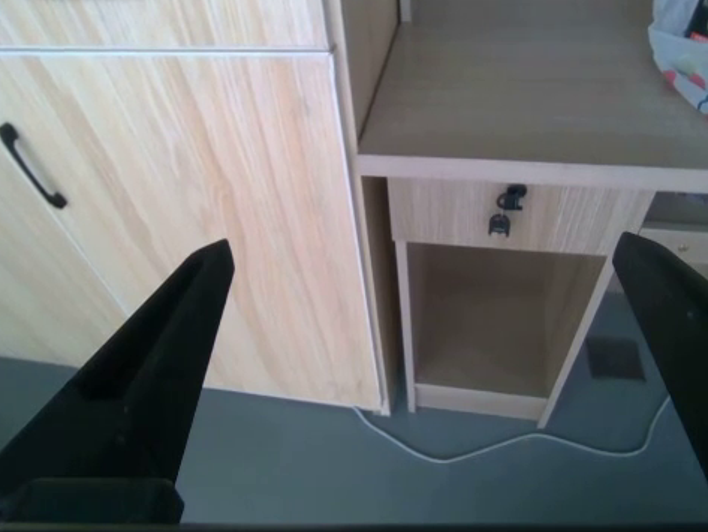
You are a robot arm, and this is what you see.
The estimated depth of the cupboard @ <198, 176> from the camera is 22 in.
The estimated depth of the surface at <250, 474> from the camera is 37 in.
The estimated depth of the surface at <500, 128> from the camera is 20 in.
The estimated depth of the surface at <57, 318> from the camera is 35 in.
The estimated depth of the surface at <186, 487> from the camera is 37 in.
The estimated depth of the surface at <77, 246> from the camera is 28 in.
